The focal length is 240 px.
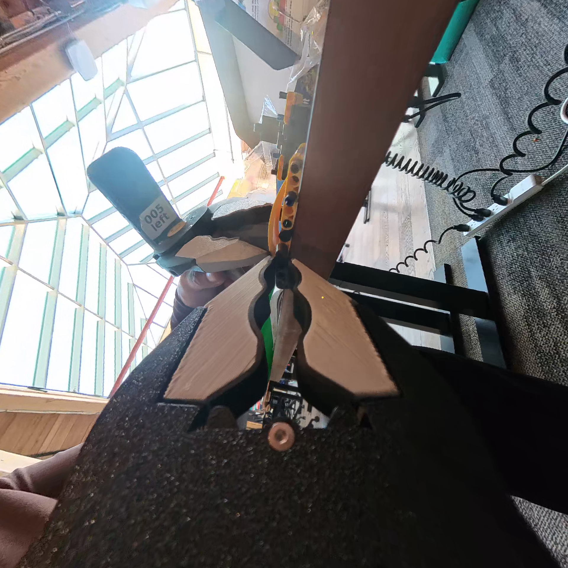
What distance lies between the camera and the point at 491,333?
76.2cm

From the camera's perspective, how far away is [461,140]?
118.1 cm

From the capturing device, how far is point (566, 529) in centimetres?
51.0

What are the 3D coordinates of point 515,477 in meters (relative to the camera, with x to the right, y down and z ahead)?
(0.255, 0.213, 0.263)

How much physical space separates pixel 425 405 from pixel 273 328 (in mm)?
141

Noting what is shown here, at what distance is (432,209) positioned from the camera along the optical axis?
1.317 m

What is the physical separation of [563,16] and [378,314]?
113.4cm

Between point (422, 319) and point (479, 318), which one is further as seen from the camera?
point (422, 319)

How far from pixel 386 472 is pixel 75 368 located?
623.9 centimetres

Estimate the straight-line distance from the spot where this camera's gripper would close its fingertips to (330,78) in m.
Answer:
0.093

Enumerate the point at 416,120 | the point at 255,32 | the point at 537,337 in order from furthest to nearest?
the point at 416,120, the point at 537,337, the point at 255,32

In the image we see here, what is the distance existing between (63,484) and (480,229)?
48.84 inches

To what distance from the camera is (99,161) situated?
0.198 metres

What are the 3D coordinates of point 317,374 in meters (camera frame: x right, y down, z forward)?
(0.010, 0.026, 0.069)

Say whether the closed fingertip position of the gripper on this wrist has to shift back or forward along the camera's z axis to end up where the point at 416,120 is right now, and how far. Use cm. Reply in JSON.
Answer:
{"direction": "forward", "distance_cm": 159.7}

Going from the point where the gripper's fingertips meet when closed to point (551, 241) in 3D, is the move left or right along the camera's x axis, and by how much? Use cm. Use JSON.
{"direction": "right", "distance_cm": 73.8}

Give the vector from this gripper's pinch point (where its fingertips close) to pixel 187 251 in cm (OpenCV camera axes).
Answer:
(-8.2, -1.4, 5.2)

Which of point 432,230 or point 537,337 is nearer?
point 537,337

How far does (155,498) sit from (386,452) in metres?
0.045

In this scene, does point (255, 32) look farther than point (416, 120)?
No

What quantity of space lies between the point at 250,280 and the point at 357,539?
89mm

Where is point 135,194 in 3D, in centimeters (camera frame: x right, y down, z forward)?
(-14.0, -8.4, 22.5)

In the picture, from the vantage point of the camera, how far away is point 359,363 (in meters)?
0.073

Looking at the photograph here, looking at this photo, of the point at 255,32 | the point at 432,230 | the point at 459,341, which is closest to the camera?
the point at 255,32

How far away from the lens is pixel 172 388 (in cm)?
6.5

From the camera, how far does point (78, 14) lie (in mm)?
2116

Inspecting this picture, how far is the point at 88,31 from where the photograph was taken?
6.933 feet
